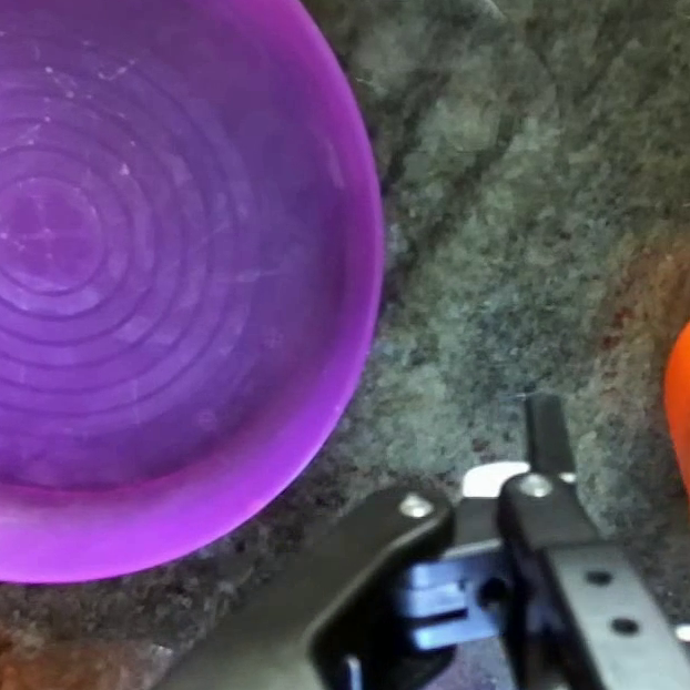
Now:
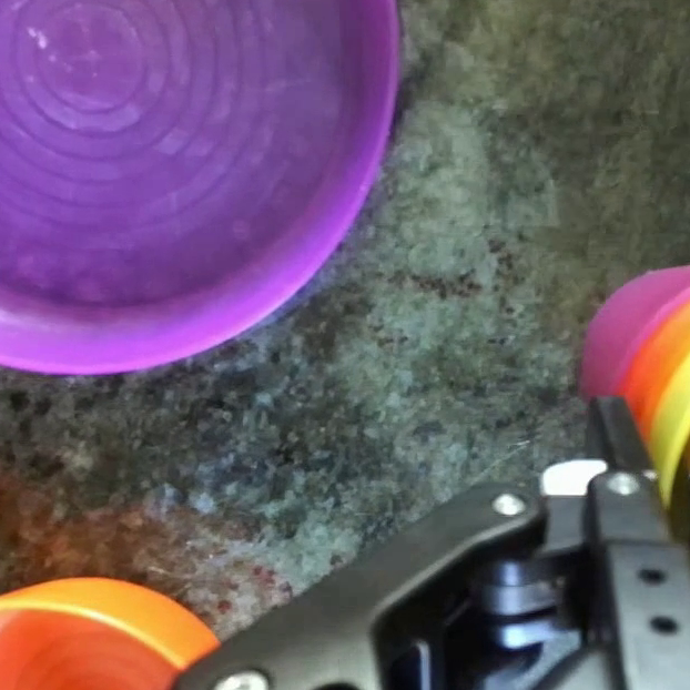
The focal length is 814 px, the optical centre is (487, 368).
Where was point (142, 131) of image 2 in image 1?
[101, 315]
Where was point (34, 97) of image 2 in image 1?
out of view
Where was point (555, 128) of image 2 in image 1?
[549, 328]
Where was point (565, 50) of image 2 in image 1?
[565, 247]
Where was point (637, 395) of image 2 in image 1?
moved
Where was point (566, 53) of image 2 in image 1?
[566, 251]
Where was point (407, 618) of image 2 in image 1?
on the gripper
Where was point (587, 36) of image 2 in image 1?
[590, 233]
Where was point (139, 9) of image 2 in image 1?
[100, 186]
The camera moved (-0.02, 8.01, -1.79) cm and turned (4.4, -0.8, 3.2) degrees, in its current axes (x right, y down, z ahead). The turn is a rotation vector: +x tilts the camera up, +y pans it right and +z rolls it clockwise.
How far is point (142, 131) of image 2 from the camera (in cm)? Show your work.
In image 1: (101, 315)
Lens distortion: small
With the camera's turn undone = (101, 315) rotated by (-4.4, 0.8, -3.2) degrees = (115, 399)
Parallax in y = 399 - 131 = 268 px
Pixels from centre = 399 - 368 = 31 px
Depth = (focal length · move down - pixels from centre · move ahead) / parallax = (814 · 8.01 - 31 · (-1.79)) / 268 = (6520.14 - (-55.49)) / 268 = 6575.63 / 268 = 24.5 cm
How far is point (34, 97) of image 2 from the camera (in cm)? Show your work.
In image 1: out of view, so can't triangulate
Depth by eye ≈ 24.3 cm
